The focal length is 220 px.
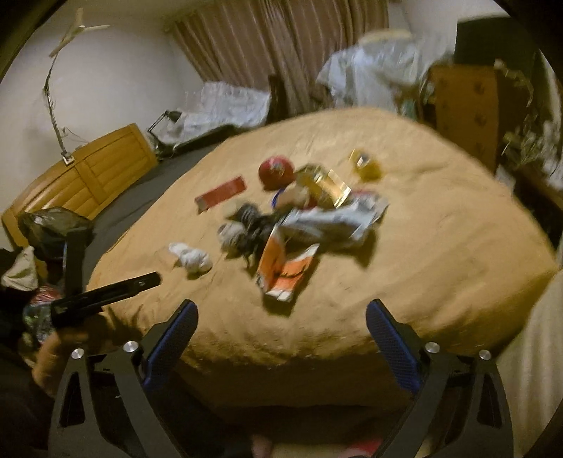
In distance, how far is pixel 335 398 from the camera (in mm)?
239

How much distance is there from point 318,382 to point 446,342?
160 mm

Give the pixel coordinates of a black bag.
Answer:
[53,225]

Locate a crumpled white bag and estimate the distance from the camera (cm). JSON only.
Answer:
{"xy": [330, 217], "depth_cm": 27.2}

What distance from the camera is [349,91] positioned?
159.7cm

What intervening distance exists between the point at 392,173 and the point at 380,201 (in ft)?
0.375

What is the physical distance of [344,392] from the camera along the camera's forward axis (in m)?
0.228

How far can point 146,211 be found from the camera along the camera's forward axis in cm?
71.4

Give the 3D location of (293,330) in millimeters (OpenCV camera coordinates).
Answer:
(12, 101, 223)

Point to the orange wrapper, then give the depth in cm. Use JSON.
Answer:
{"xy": [284, 272], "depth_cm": 26.2}

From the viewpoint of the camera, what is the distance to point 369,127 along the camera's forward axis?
710mm

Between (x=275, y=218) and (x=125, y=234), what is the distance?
1.915 feet

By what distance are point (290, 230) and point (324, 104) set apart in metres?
2.365

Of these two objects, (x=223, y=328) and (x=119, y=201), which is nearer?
(x=223, y=328)

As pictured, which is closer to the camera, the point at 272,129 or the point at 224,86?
the point at 272,129

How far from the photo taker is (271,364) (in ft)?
0.733

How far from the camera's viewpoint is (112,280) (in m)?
0.391

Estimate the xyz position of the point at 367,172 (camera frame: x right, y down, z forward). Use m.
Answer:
(0.160, -0.126, 0.371)

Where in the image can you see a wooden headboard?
(81,175)

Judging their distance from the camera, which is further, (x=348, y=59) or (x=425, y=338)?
(x=348, y=59)

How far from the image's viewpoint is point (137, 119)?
1.448 meters
